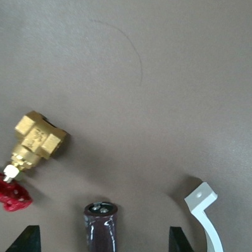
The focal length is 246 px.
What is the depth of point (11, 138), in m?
0.21
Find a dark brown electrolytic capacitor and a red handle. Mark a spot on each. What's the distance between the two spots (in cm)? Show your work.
Dark brown electrolytic capacitor: pixel (102, 240), depth ≈ 20.5 cm
Red handle: pixel (9, 193), depth ≈ 18.6 cm
Gap in the image plane ≈ 8.1 cm
Depth gap = 20.5 − 18.6 = 1.9 cm
Distance = √(gap in the image plane² + depth gap²) = √(8.1² + 1.9²) = 8.3 cm
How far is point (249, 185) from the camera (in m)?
0.22
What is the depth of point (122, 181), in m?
0.22
